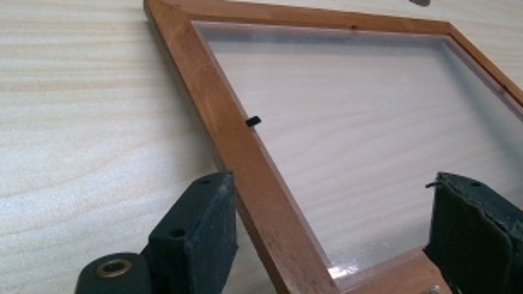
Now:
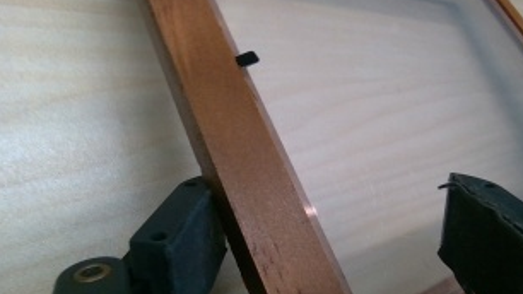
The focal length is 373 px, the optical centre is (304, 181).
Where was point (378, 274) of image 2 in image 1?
[367, 261]
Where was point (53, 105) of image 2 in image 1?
[131, 151]
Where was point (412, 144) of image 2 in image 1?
[396, 161]
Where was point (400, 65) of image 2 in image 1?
[385, 98]
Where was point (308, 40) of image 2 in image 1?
[306, 86]
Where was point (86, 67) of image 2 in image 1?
[150, 124]
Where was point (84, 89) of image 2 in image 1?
[150, 139]
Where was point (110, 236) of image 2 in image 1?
hidden
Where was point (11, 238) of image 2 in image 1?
[113, 237]
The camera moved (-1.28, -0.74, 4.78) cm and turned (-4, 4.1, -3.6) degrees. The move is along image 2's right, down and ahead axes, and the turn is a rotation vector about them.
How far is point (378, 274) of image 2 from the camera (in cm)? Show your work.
In image 1: (367, 261)
Lens distortion: small
With the camera's turn undone = (367, 261) rotated by (4, -4.1, 3.6) degrees = (335, 236)
Disparity in x = 335 - 378 = -43 px
Pixels from centre = 335 - 304 = 31 px
Depth = (focal length * move right - pixels from centre * move ahead) / disparity = (373 * (-1.28) - 31 * 4.78) / (-43) = (-477.44 - 148.18) / (-43) = -625.62 / (-43) = 14.5 cm
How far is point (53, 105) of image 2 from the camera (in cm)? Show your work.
In image 1: (131, 151)
Lens distortion: small
With the camera's turn undone = (131, 151) rotated by (4, -4.1, 3.6) degrees = (99, 111)
Disparity in x = 99 - 53 = 46 px
Pixels from centre = 99 - 304 = -205 px
Depth = (focal length * move right - pixels from centre * move ahead) / disparity = (373 * (-1.28) - (-205) * 4.78) / 46 = (-477.44 - (-979.9)) / 46 = 502.46 / 46 = 10.9 cm
